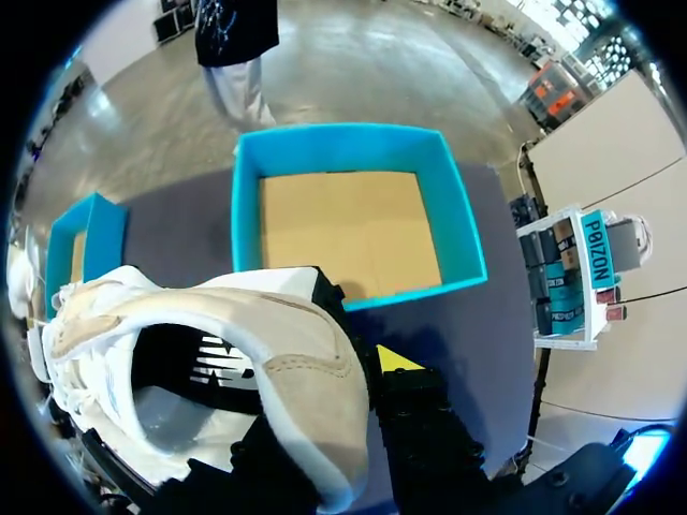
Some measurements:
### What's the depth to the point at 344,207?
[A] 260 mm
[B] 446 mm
B

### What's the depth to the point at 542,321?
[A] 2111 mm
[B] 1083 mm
B

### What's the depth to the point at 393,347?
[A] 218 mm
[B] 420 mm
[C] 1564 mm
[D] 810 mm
B

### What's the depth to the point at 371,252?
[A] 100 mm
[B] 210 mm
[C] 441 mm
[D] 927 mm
C

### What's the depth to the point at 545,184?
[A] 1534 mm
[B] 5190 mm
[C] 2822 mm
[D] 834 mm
A

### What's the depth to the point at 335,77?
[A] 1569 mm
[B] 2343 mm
A

